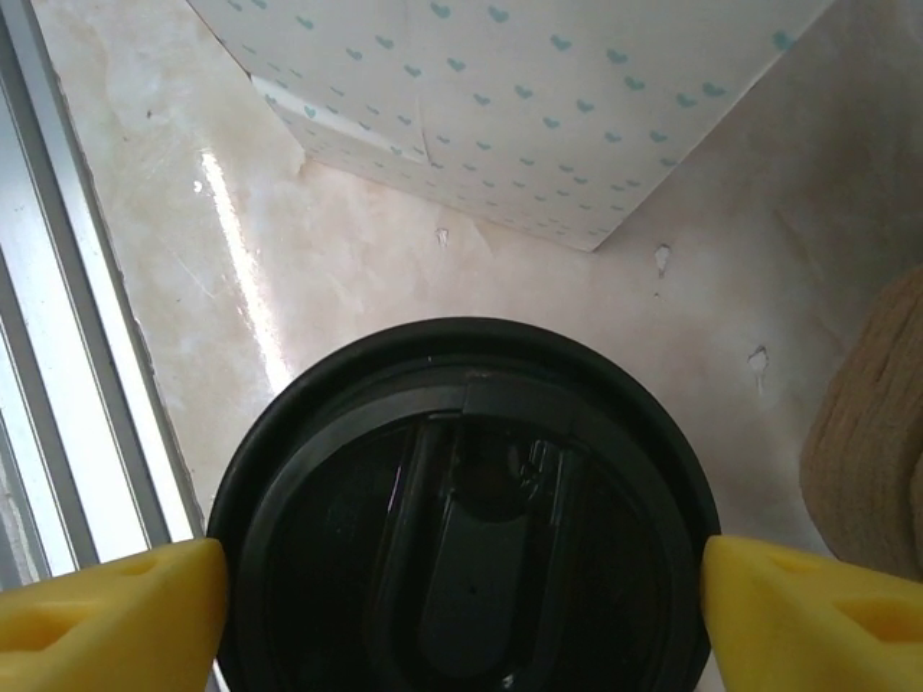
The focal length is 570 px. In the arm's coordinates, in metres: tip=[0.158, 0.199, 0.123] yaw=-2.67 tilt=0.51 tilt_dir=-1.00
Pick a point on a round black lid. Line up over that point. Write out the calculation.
Round black lid: at (466, 508)
Spot straight below the gripper: (465, 566)
Gap right in the image ≈ 0.000 m
Gap up in the image ≈ 0.010 m
Image right, in the arm's axes = (cos(yaw), sin(yaw)) = (cos(-2.67), sin(-2.67)) = (-0.891, -0.454)
Image up, in the arm's axes = (-sin(yaw), cos(yaw)) = (0.454, -0.891)
Move = gap right · image right + gap up · image up = 0.000 · (-0.891, -0.454) + 0.010 · (0.454, -0.891) = (0.005, -0.009) m
Target = tip + move = (0.158, 0.199) + (0.005, -0.009) = (0.163, 0.190) m
Length of the move = √(0.005² + (-0.009)²) = 0.010 m
Lined up before moving (within 0.02 m)? 0.010 < 0.02, so yes
